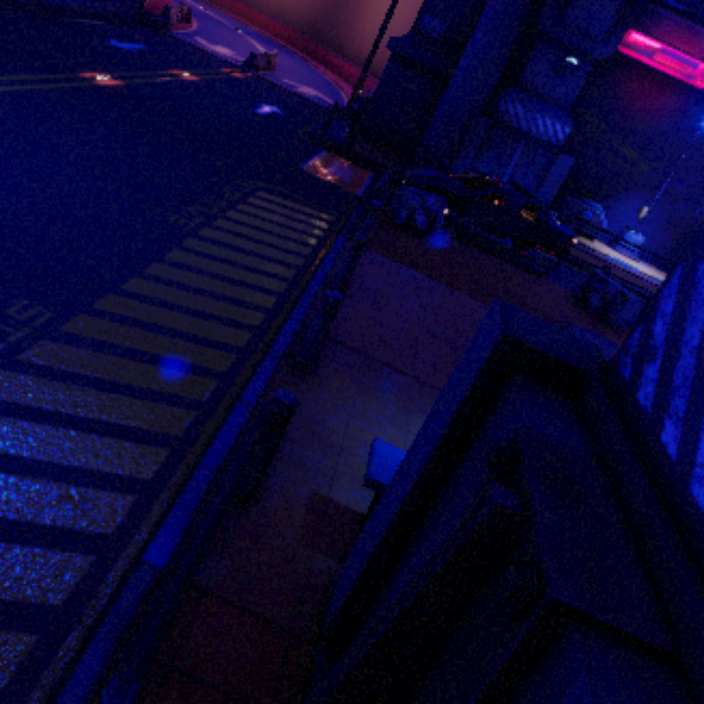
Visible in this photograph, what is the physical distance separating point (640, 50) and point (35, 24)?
72.5ft

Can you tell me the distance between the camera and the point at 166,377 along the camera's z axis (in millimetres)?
7396

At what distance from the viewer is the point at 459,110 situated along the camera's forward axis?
25.0 metres

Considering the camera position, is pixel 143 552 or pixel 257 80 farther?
pixel 257 80

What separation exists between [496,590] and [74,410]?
4.79m

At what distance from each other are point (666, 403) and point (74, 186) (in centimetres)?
1001

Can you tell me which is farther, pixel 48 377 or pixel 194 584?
pixel 48 377

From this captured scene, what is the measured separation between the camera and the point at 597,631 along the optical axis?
227cm

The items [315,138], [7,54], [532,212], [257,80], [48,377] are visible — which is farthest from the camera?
[257,80]

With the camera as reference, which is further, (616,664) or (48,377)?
(48,377)

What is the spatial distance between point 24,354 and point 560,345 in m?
5.11

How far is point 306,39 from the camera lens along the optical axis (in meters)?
54.1

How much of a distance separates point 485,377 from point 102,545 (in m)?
3.15

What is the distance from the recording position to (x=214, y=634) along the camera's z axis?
15.7ft

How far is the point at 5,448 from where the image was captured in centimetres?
556

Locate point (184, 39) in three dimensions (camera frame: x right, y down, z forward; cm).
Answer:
(-804, -1496, 3136)

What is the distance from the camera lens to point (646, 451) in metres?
3.25

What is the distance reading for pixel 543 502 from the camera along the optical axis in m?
2.74

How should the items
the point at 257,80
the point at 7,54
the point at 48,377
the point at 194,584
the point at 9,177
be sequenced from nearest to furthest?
the point at 194,584, the point at 48,377, the point at 9,177, the point at 7,54, the point at 257,80

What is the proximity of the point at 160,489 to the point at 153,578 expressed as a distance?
114 centimetres

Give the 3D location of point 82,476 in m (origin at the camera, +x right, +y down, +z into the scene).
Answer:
(-2.22, 1.00, 5.68)

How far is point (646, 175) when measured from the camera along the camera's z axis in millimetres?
28779

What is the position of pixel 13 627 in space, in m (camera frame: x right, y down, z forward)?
(-2.12, 1.70, 4.39)
